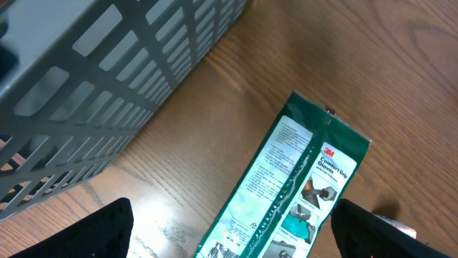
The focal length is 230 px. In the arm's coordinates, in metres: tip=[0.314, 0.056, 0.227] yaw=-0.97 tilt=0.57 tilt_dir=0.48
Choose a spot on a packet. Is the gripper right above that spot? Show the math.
Packet: pixel (310, 153)
Where the gripper would land: (216, 171)
Gap right in the picture ≈ 0.133 m
Gap up in the picture ≈ 0.028 m
Picture right, in the arm's axes = (cos(yaw), sin(yaw)) = (cos(-0.97), sin(-0.97)) = (0.565, -0.825)
Picture up, in the arm's axes = (-sin(yaw), cos(yaw)) = (0.825, 0.565)
Move = gap right × picture right + gap up × picture up = 0.133 × (0.565, -0.825) + 0.028 × (0.825, 0.565) = (0.098, -0.094) m
Target = tip + move = (0.314, 0.056) + (0.098, -0.094) = (0.412, -0.038) m
Distance to move = √(0.098² + (-0.094)²) = 0.136 m
Lined up (within 0.02 m)? 0.136 ≥ 0.02, so no
